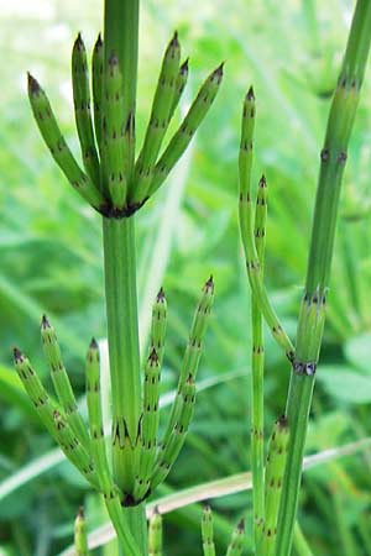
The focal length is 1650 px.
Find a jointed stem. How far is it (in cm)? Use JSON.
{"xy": [123, 345], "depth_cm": 18.2}
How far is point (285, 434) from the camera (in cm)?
18.0
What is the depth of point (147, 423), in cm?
18.2
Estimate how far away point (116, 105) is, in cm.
17.2
